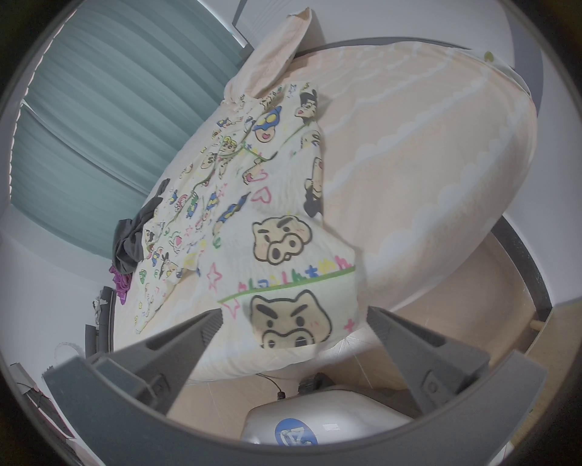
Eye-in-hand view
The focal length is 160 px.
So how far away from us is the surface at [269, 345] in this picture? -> 8.5 centimeters.
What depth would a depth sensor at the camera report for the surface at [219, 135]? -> 35.2 centimeters.
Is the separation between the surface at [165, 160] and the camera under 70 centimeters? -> No.
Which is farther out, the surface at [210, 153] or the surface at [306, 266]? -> The surface at [210, 153].
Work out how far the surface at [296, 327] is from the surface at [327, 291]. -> 2.9 centimeters.
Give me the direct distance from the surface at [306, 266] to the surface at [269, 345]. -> 5.6 centimeters.
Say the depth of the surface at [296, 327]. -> 8.6 centimeters.
